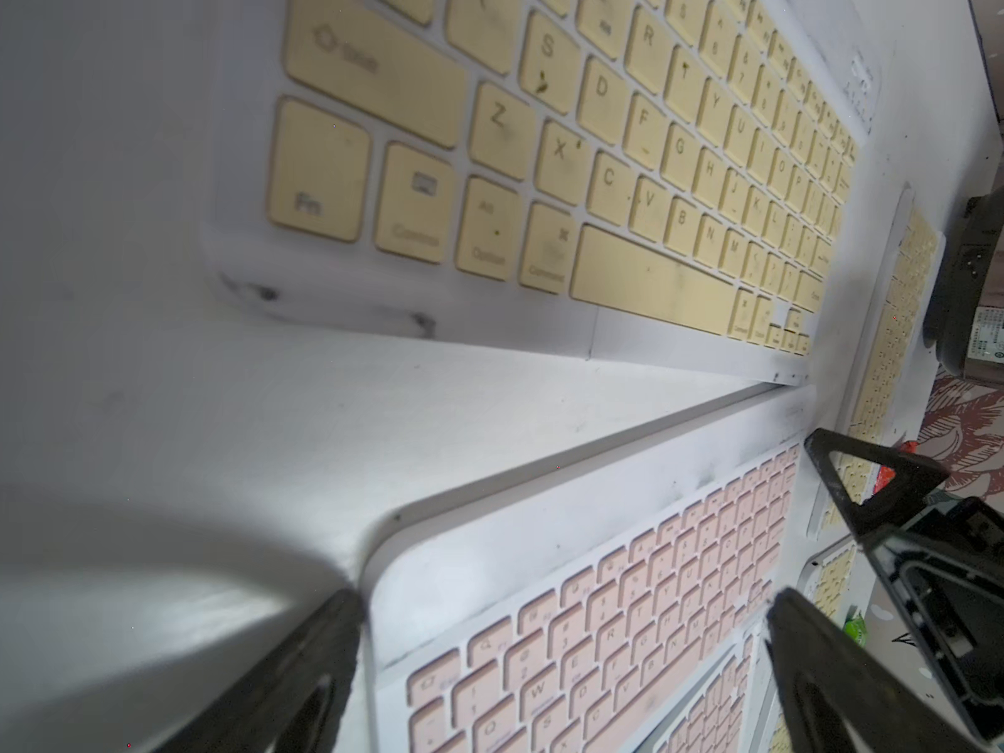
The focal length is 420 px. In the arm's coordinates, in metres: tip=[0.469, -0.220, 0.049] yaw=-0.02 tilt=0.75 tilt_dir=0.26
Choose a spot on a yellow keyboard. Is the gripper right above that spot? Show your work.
Yellow keyboard: at (604, 152)
Spot straight below the gripper: (492, 541)
Offset right in the picture ≈ 0.035 m
Offset up in the picture ≈ 0.095 m
Picture right, in the arm's axes = (cos(yaw), sin(yaw)) = (cos(-0.02), sin(-0.02)) = (1.000, -0.020)
Picture up, in the arm's axes = (-sin(yaw), cos(yaw)) = (0.020, 1.000)
Move = offset right * picture right + offset up * picture up = 0.035 * (1.000, -0.020) + 0.095 * (0.020, 1.000) = (0.037, 0.094) m
New position = tip + move = (0.469, -0.220) + (0.037, 0.094) = (0.506, -0.126) m
Length of the move = sqrt(0.037^2 + 0.094^2) = 0.101 m
Lined up (within 0.02 m)? 0.101 >= 0.02, so no
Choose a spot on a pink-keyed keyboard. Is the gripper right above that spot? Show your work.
Pink-keyed keyboard: at (566, 676)
Spot straight below the gripper: (492, 541)
Offset right in the picture ≈ 0.028 m
Offset up in the picture ≈ -0.066 m
Picture right, in the arm's axes = (cos(yaw), sin(yaw)) = (cos(-0.02), sin(-0.02)) = (1.000, -0.020)
Picture up, in the arm's axes = (-sin(yaw), cos(yaw)) = (0.020, 1.000)
Move = offset right * picture right + offset up * picture up = 0.028 * (1.000, -0.020) + (-0.066) * (0.020, 1.000) = (0.027, -0.067) m
New position = tip + move = (0.469, -0.220) + (0.027, -0.067) = (0.496, -0.287) m
Length of the move = sqrt(0.027^2 + (-0.067)^2) = 0.072 m
Lined up (within 0.02 m)? 0.072 >= 0.02, so no
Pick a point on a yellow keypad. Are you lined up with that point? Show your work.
Yellow keypad: at (320, 145)
Spot straight below the gripper: (492, 541)
Offset right in the picture ≈ -0.030 m
Offset up in the picture ≈ 0.089 m
Picture right, in the arm's axes = (cos(yaw), sin(yaw)) = (cos(-0.02), sin(-0.02)) = (1.000, -0.020)
Picture up, in the arm's axes = (-sin(yaw), cos(yaw)) = (0.020, 1.000)
Move = offset right * picture right + offset up * picture up = -0.030 * (1.000, -0.020) + 0.089 * (0.020, 1.000) = (-0.028, 0.090) m
New position = tip + move = (0.469, -0.220) + (-0.028, 0.090) = (0.441, -0.130) m
Length of the move = sqrt((-0.028)^2 + 0.090^2) = 0.094 m
Lined up (within 0.02 m)? 0.094 >= 0.02, so no
